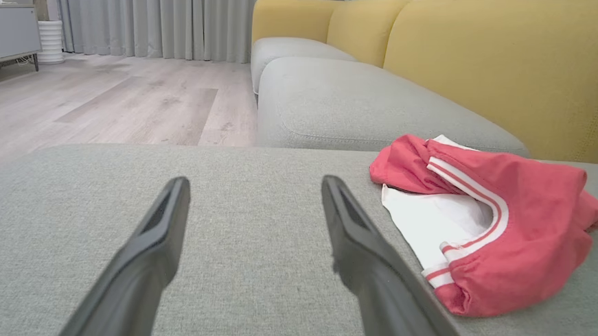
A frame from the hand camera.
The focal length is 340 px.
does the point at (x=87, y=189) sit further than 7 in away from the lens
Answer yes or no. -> yes
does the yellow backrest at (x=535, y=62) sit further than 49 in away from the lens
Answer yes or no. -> no
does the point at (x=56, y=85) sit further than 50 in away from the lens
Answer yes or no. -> yes
